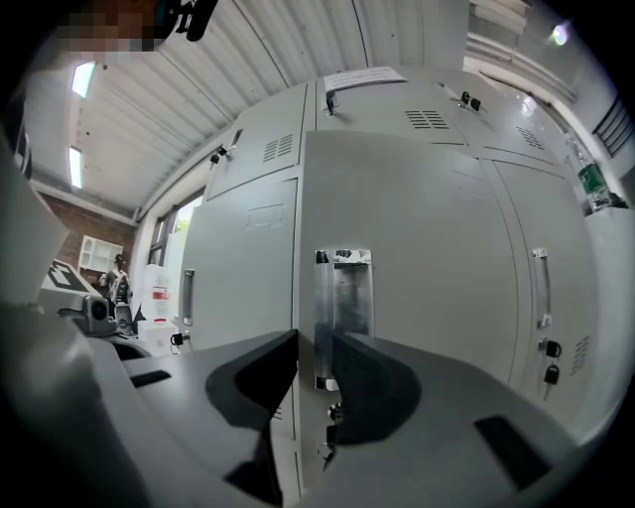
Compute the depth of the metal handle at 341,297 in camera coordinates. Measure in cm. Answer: 11.2 cm.
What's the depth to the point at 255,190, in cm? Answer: 24.5 cm.
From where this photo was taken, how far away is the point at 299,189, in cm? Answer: 21.6 cm.
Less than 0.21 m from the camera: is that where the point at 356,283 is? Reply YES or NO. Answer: YES.
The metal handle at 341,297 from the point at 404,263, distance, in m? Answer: 0.063 m.
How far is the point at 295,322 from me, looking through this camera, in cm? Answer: 17.3 cm.
